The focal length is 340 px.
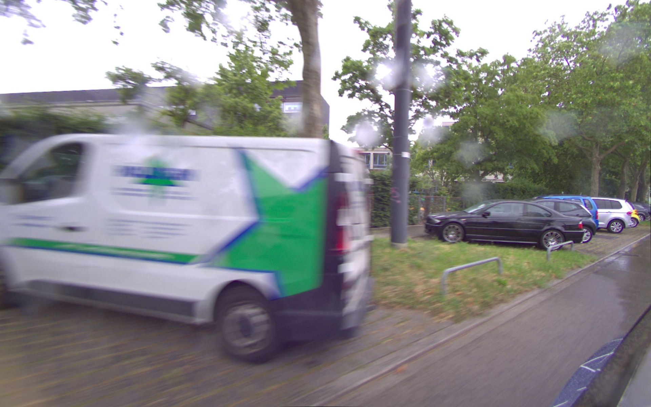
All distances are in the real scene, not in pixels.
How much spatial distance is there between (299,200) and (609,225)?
1902 centimetres

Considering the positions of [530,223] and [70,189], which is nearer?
[70,189]

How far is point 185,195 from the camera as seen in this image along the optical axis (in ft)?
9.88

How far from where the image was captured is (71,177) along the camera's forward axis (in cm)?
339

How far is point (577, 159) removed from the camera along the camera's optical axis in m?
32.8

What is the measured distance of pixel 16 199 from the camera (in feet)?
11.2

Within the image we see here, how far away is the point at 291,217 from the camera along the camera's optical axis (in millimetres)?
2781

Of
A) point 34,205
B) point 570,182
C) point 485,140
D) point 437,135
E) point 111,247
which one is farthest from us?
point 570,182

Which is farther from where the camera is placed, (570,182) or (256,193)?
(570,182)

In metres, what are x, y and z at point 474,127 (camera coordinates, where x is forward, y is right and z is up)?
(20.14, 9.19, 4.19)

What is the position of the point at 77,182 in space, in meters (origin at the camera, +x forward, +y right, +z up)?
(3.20, -2.32, 0.15)

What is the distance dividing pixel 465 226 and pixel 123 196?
946 centimetres

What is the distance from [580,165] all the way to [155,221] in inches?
1564

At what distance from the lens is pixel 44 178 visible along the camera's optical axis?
139 inches

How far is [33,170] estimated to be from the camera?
136 inches

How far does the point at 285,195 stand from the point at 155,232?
128cm

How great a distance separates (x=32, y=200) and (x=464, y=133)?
18.7m

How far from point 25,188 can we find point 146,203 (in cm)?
156

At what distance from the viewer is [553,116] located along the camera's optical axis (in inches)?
757

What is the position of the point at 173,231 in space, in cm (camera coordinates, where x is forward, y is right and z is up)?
(302, -132, -28)

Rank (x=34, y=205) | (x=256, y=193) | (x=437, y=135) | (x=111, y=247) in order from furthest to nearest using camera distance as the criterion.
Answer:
1. (x=437, y=135)
2. (x=34, y=205)
3. (x=111, y=247)
4. (x=256, y=193)

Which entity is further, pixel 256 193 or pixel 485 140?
pixel 485 140

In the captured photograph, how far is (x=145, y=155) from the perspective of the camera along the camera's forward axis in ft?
10.3
